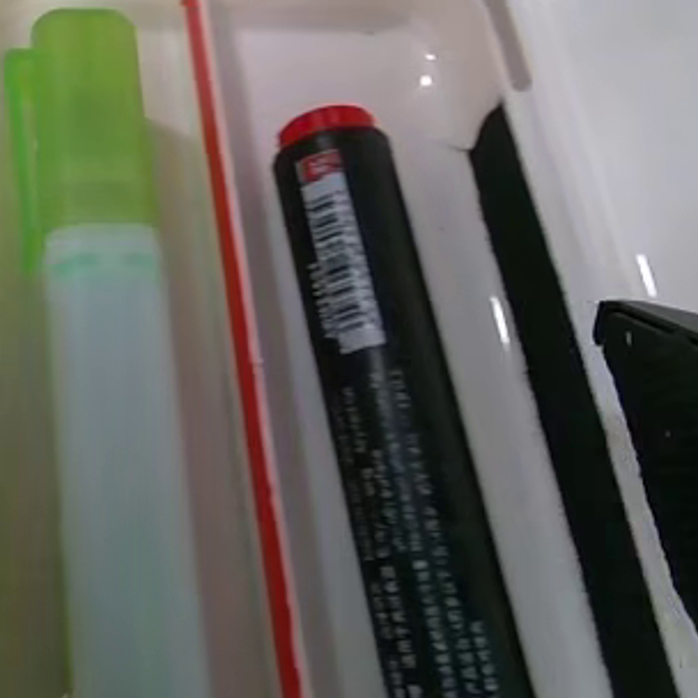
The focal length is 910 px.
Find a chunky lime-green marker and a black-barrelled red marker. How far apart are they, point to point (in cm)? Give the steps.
Chunky lime-green marker: at (106, 462), depth ≈ 10.8 cm
Black-barrelled red marker: at (377, 439), depth ≈ 12.0 cm
Offset across the image ≈ 3.4 cm
Depth offset = 12.0 − 10.8 = 1.2 cm
Distance = √(offset across the image² + depth offset²) = √(3.4² + 1.2²) = 3.6 cm
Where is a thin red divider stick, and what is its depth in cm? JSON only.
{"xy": [253, 430], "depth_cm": 12.5}
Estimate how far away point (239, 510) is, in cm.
13.0
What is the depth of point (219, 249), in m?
0.146
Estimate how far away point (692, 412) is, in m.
0.084
